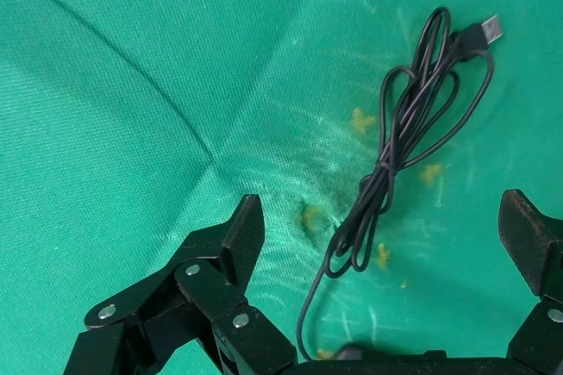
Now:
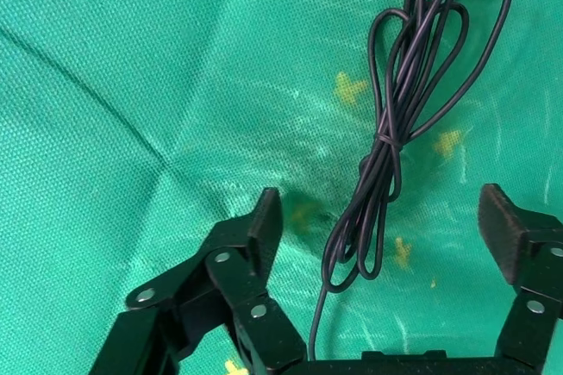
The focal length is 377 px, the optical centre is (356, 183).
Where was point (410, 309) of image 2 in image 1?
[383, 303]
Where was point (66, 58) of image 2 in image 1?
[154, 70]
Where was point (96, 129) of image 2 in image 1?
[165, 127]
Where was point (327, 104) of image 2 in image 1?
[343, 131]
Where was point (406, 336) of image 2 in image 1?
[376, 326]
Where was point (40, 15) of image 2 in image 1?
[143, 37]
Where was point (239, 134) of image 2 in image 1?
[272, 144]
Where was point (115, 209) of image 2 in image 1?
[166, 191]
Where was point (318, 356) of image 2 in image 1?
[303, 333]
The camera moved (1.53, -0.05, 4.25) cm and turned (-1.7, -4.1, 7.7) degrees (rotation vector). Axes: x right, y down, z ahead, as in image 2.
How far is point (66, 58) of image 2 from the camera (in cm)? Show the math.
Match in image 1: (154, 70)
Lens distortion: small
Without the rotation = (154, 70) rotated by (1.7, 4.1, -7.7) degrees = (173, 88)
Parallax in x = 173 - 66 = 107 px
Pixels from centre = 173 - 356 = -183 px
Depth = (focal length * move right - pixels from centre * move ahead) / parallax = (377 * 1.53 - (-183) * 4.25) / 107 = (576.81 - (-777.75)) / 107 = 1354.56 / 107 = 12.7 cm
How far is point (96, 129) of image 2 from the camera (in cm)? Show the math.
Match in image 1: (165, 127)
Lens distortion: small
Without the rotation = (165, 127) rotated by (1.7, 4.1, -7.7) degrees = (191, 141)
Parallax in x = 191 - 96 = 95 px
Pixels from centre = 191 - 356 = -165 px
Depth = (focal length * move right - pixels from centre * move ahead) / parallax = (377 * 1.53 - (-165) * 4.25) / 95 = (576.81 - (-701.25)) / 95 = 1278.06 / 95 = 13.5 cm
